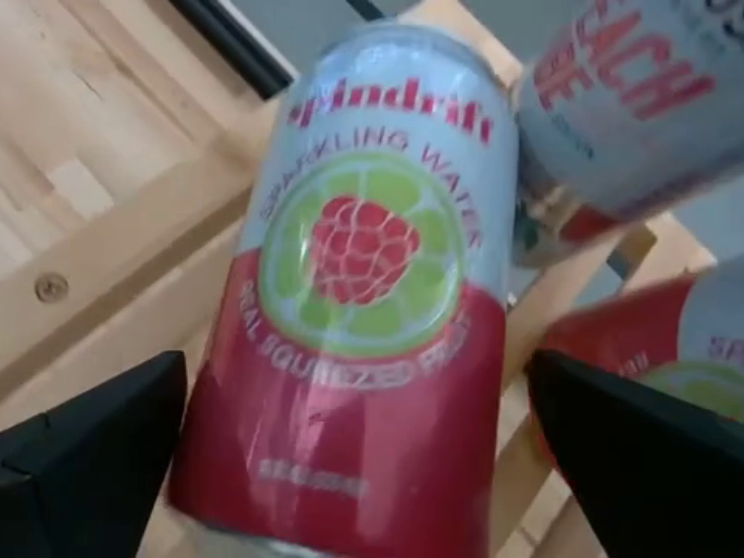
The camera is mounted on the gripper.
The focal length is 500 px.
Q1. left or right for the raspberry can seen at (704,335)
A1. right

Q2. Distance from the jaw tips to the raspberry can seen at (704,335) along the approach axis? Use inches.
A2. 0.2 inches

